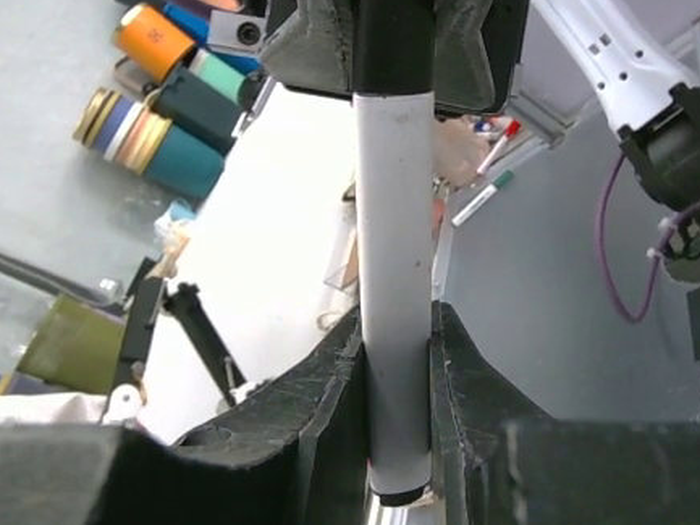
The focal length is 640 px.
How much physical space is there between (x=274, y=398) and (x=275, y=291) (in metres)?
2.643

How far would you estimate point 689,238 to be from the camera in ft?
1.748

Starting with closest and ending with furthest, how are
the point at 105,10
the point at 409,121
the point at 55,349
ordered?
the point at 409,121
the point at 55,349
the point at 105,10

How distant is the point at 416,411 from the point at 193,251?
2592 millimetres

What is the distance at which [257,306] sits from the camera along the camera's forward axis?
2670mm

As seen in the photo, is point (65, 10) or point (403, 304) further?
point (65, 10)

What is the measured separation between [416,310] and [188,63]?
2.958 meters

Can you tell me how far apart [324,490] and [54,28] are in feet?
10.548

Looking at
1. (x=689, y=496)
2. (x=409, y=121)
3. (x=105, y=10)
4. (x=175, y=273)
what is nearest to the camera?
(x=689, y=496)

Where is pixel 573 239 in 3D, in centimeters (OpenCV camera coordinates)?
(25.0, -2.5, 68.8)

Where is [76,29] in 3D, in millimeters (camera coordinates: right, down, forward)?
(-1195, -1027, 2889)

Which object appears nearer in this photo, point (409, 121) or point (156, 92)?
point (409, 121)

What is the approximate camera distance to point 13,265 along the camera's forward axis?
99.47 inches

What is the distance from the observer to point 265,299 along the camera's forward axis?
8.815 ft

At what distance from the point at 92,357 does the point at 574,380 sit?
1.995 m

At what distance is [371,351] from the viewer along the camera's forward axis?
11.6 cm

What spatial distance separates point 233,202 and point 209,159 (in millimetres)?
209

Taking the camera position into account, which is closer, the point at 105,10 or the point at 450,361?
the point at 450,361

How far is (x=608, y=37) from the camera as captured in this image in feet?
1.412

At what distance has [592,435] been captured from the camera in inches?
1.29

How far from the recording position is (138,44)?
9.190ft

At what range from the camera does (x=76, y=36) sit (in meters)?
2.883

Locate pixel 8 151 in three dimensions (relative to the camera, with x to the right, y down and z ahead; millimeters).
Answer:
(-1332, -442, 2632)
